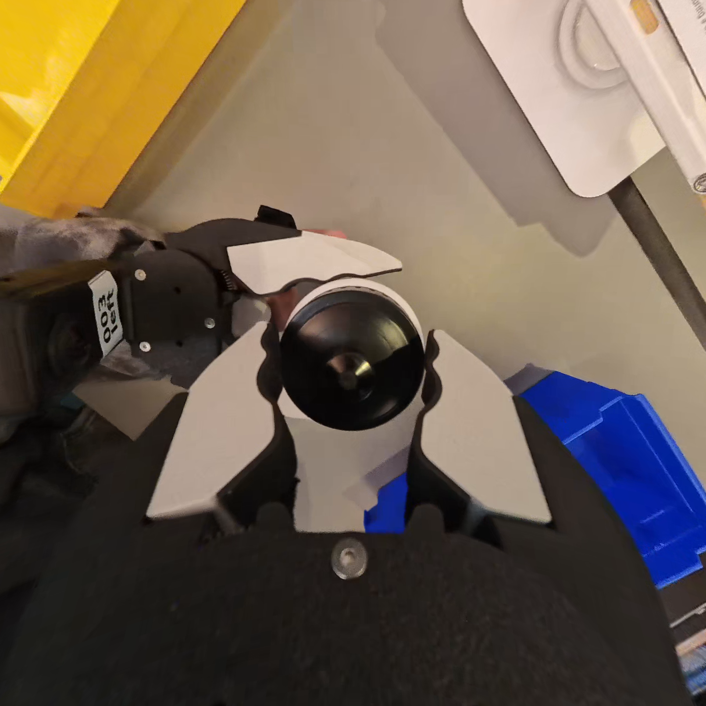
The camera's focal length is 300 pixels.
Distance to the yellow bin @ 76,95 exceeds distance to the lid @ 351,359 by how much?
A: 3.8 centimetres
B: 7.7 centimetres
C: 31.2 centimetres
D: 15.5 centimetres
B: 7.7 centimetres
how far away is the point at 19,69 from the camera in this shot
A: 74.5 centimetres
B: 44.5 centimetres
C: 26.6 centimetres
C: 26.6 centimetres
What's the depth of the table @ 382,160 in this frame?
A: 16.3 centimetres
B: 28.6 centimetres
B: 28.6 centimetres
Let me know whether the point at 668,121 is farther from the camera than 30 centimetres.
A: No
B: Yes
A: No
